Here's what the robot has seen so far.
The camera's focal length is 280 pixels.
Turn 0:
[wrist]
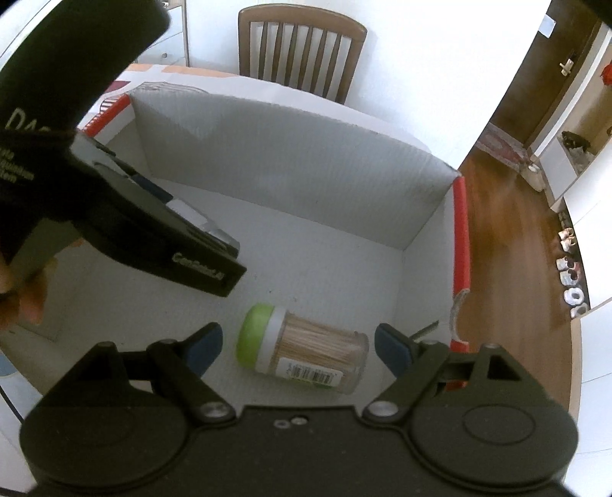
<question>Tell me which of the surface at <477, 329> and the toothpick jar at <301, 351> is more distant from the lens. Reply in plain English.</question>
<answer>I think the surface at <477, 329>.</answer>
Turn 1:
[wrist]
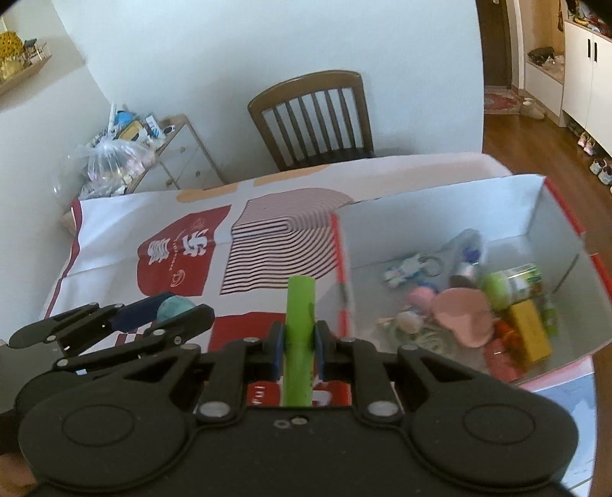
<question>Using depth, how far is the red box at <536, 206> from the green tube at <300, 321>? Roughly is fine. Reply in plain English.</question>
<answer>My estimate is 35 cm.</answer>
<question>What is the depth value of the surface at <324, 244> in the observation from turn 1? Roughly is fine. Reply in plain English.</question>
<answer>Somewhere near 42 cm.</answer>
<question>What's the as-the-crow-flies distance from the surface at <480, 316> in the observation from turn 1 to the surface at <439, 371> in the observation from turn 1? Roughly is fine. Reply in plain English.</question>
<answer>Approximately 25 cm.</answer>
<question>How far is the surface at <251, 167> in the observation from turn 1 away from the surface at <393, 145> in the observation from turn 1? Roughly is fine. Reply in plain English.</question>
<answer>Straight line: 68 cm.</answer>
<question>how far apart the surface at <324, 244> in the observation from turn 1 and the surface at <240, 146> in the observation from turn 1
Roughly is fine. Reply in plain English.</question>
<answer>approx 100 cm</answer>
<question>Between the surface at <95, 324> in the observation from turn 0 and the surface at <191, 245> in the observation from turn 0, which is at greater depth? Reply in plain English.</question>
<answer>The surface at <95, 324> in the observation from turn 0 is deeper.</answer>
